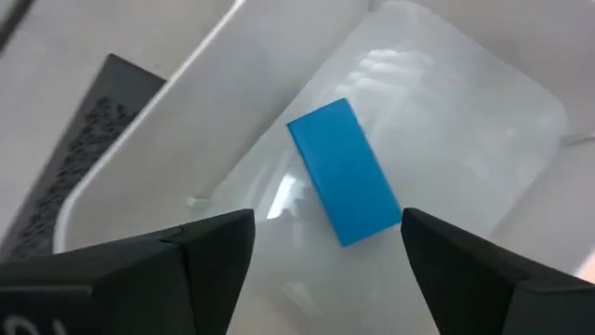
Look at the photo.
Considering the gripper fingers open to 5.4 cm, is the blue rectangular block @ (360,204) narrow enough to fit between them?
yep
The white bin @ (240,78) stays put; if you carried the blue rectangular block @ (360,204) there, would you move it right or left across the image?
left
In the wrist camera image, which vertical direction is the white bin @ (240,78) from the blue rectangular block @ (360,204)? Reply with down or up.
up
